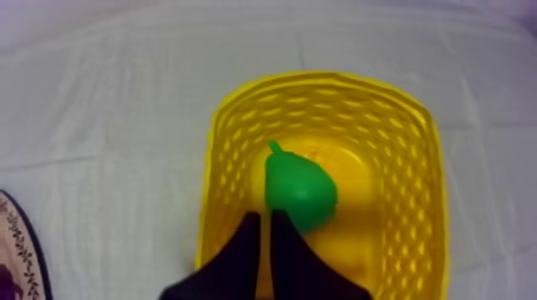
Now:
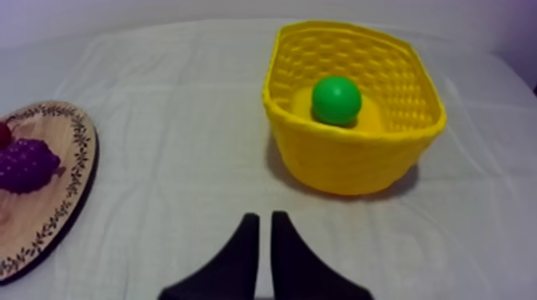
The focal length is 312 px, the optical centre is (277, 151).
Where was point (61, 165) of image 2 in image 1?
[17, 286]
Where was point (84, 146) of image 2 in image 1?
[29, 264]
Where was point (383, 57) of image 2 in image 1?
[387, 114]
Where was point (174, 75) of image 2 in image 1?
[100, 128]
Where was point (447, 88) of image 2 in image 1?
[466, 107]
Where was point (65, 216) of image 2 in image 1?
out of view
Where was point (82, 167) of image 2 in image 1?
[36, 295]
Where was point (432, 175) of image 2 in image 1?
hidden
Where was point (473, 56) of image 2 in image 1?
[500, 33]
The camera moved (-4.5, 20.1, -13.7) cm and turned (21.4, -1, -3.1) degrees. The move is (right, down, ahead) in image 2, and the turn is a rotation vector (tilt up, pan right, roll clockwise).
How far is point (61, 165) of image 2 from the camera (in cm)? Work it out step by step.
Same point in image 1: (17, 286)
Lens distortion: too large to triangulate
Depth by eye ≈ 31.2 cm
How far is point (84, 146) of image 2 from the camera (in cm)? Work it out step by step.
Same point in image 1: (29, 264)
Lens distortion: too large to triangulate
Depth by eye ≈ 33.0 cm
